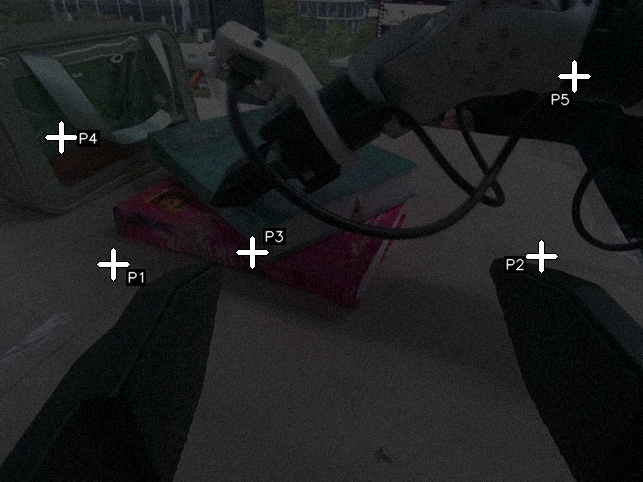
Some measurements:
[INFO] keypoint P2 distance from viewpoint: 34 cm
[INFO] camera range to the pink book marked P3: 30 cm
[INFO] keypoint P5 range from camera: 20 cm
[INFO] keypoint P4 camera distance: 37 cm
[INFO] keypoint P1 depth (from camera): 32 cm
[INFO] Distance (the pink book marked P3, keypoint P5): 23 cm
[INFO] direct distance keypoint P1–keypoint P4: 15 cm
